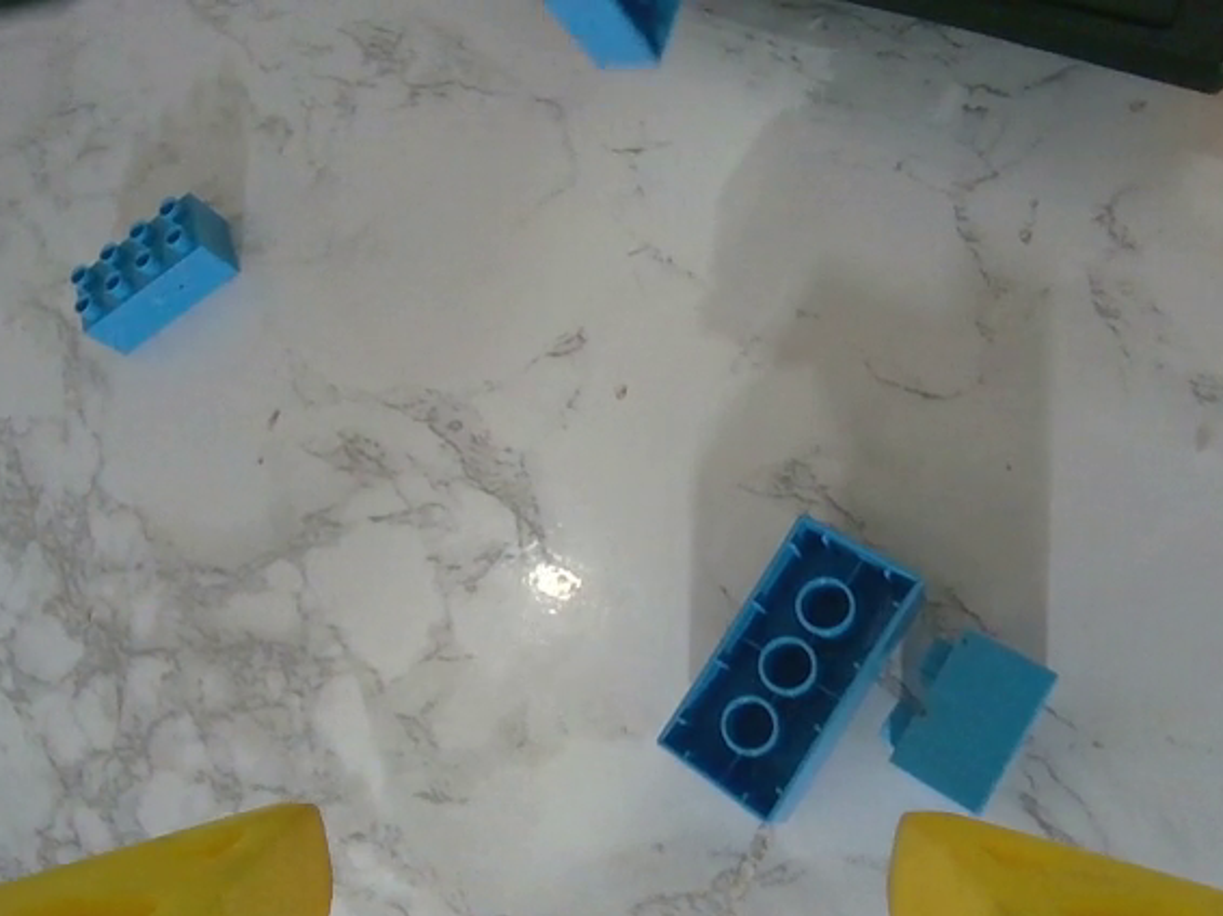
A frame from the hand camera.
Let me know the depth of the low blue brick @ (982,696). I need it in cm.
16.6
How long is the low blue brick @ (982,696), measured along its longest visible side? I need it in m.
0.031
